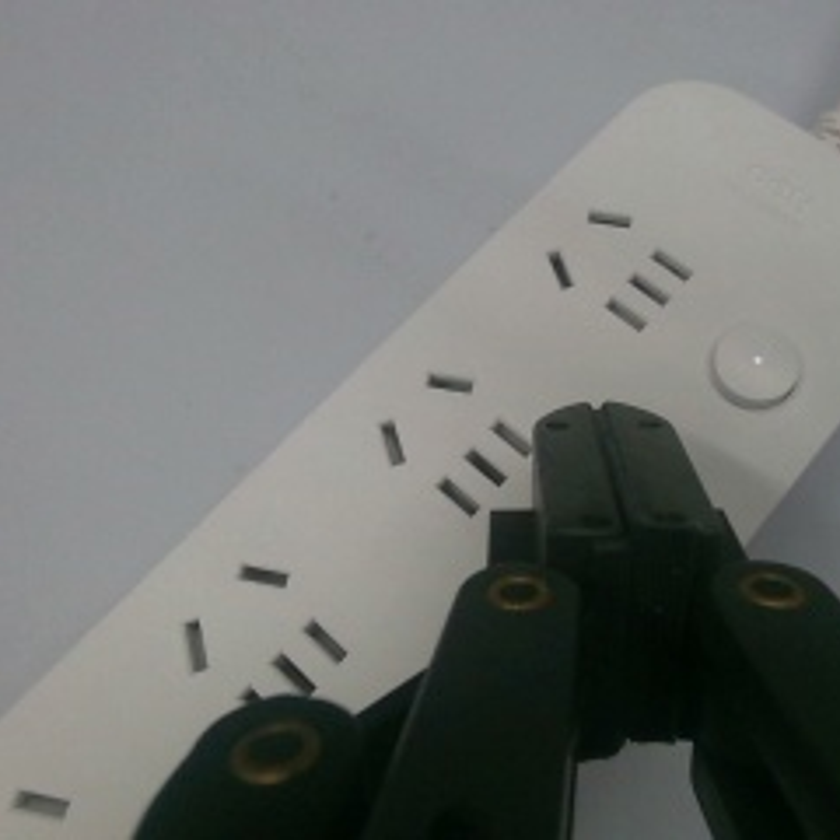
Operator: Determine the physical width of the round button. Report lengths in centimetres. Leave out the unit.
Robot: 1.4
Operator: The round button @ (754, 365) is how far from the strip @ (474, 474) in centimetres? Leave out the unit.
Robot: 4.8
